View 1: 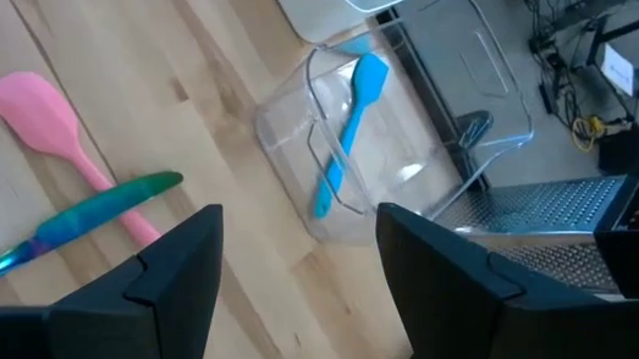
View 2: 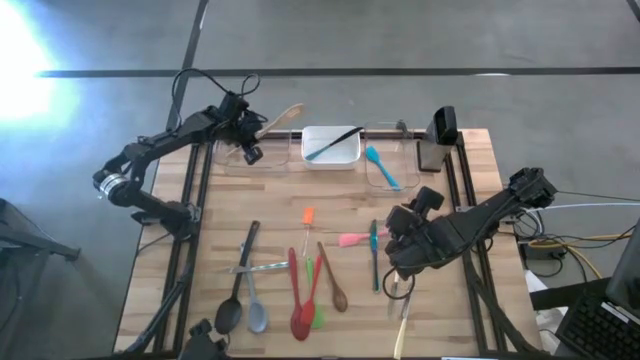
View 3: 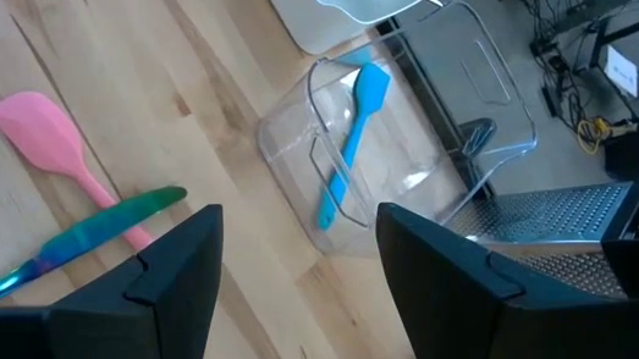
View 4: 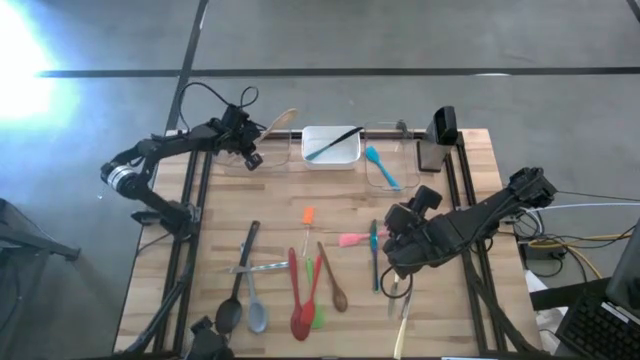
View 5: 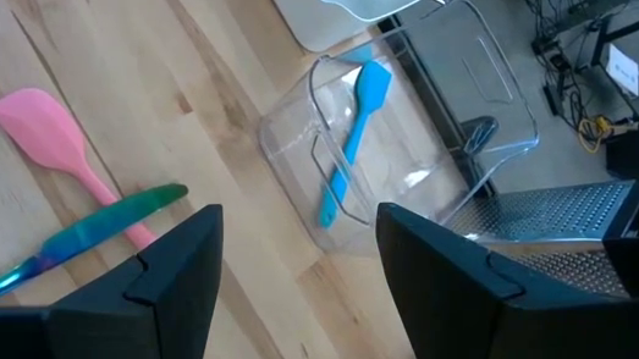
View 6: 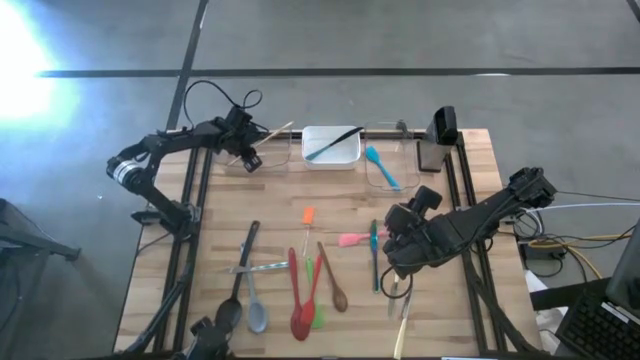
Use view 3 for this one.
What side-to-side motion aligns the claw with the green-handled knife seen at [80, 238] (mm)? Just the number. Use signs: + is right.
-141

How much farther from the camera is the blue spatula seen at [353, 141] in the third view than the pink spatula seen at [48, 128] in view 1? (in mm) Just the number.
135

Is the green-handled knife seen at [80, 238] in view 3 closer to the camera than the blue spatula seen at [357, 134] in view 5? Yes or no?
Yes

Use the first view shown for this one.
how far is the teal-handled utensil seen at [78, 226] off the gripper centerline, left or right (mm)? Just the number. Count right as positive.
-141

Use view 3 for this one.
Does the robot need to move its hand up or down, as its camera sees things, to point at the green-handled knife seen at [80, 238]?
down

